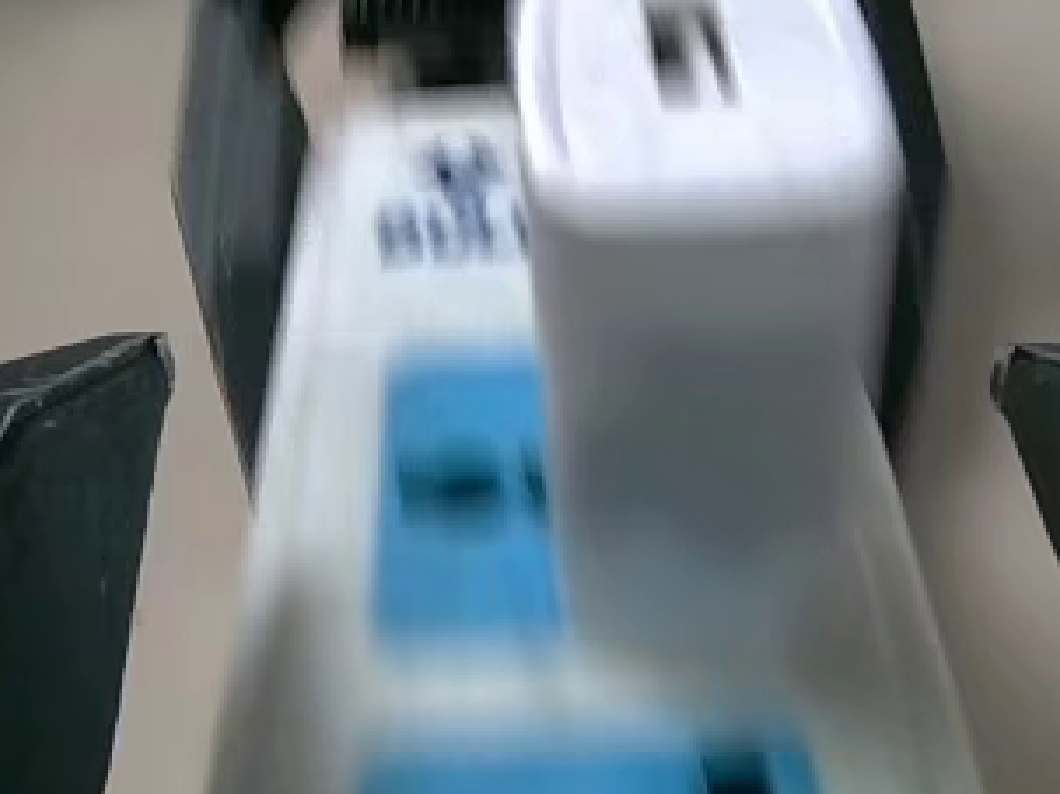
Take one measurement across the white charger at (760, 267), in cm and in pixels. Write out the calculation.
True size ≈ 2.3 cm
Edges: (535, 286), (894, 256)
Size in pixels = √((894 − 535)² + (286 − 256)²) = 360 px
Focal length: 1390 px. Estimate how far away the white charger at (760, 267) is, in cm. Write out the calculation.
Depth = focal length × true size / size in pixels = 1390 × 2.3 / 360 = 8.9 cm
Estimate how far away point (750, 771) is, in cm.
9.9
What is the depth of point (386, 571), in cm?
11.5
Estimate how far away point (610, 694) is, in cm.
10.4
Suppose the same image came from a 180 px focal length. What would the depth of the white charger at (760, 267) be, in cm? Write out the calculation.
Depth = focal length × true size / size in pixels = 180 × 2.3 / 360 = 1.1 cm
